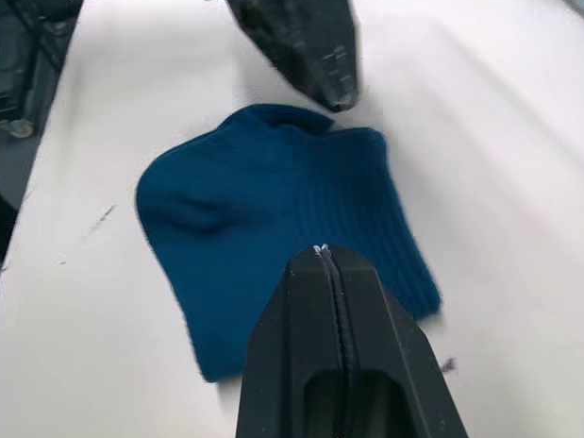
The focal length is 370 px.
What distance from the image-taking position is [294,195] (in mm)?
160

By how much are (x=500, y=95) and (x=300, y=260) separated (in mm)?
187

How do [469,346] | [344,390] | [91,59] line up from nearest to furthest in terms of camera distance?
[344,390] → [469,346] → [91,59]

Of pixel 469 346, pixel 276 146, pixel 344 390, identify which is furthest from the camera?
pixel 276 146

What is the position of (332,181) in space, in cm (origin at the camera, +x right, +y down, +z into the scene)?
(1.8, -1.6, 16.2)

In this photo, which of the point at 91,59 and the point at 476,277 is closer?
the point at 476,277

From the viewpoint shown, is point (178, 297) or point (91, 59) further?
point (91, 59)

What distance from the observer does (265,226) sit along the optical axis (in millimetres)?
152

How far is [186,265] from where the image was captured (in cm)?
14.4

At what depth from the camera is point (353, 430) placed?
2.46 inches

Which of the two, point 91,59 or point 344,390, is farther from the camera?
point 91,59

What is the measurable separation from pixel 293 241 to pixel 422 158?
0.083m

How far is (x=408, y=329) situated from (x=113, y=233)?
0.150m

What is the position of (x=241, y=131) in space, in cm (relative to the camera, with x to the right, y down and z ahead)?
(-2.4, -4.2, 18.1)

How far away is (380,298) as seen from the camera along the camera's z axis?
7.0cm

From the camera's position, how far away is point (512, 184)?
0.561ft

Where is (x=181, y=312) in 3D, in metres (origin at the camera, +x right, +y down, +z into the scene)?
(-0.044, 0.037, 0.148)

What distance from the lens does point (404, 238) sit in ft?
0.469

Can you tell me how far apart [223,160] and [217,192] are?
0.023 metres

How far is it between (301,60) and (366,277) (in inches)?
2.51

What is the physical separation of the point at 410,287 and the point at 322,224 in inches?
1.66

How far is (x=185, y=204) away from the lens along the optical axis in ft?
0.495

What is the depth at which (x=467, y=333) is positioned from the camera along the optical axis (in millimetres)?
131
